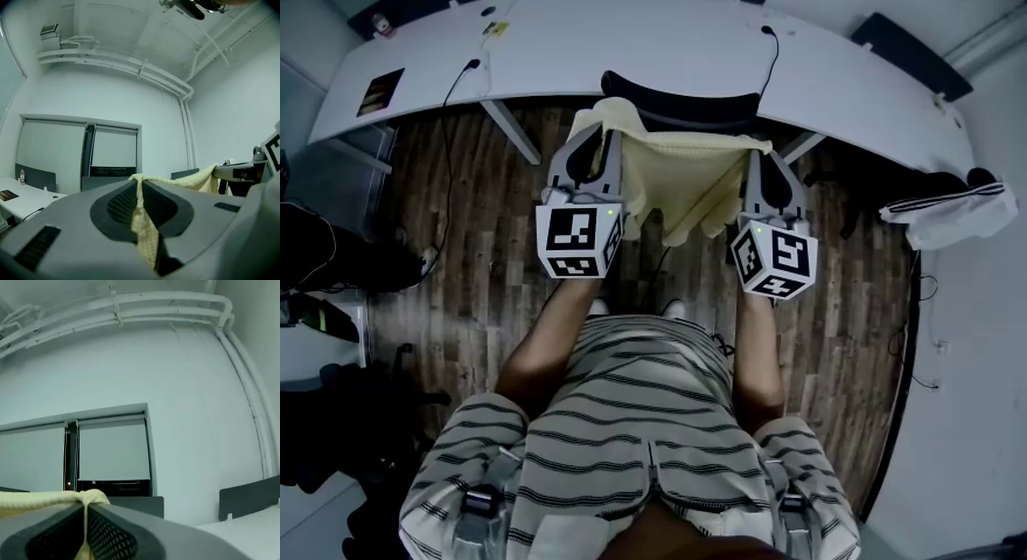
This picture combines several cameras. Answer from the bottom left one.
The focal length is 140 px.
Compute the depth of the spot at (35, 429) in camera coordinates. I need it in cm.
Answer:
124.0 centimeters.
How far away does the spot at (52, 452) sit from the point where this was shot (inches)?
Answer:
46.0 inches.
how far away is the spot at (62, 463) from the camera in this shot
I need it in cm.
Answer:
114.0 centimeters.
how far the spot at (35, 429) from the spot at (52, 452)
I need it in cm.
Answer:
38.4 centimeters.
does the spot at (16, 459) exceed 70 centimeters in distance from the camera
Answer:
Yep.
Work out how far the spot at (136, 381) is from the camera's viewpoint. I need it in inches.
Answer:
52.6 inches.
